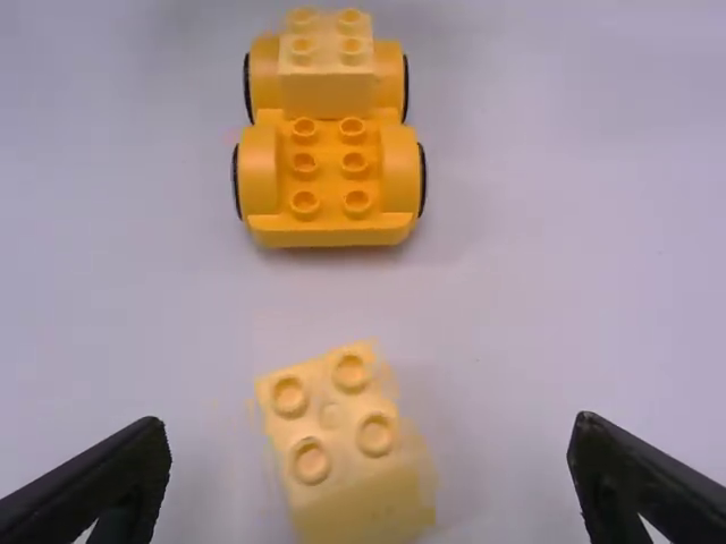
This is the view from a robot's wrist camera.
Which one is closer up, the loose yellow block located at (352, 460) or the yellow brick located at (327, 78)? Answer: The closer one is the loose yellow block.
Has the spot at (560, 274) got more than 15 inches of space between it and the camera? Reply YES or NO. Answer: NO
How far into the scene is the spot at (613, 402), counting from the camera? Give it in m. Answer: Looks like 0.133 metres.
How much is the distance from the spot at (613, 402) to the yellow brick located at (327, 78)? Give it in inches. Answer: My estimate is 5.3 inches.
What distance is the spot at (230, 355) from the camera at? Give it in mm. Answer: 135 millimetres.
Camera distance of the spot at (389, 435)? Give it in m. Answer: 0.100 metres from the camera.
